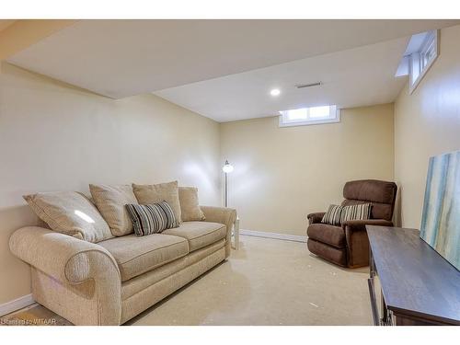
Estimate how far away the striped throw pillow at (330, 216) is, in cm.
322.9
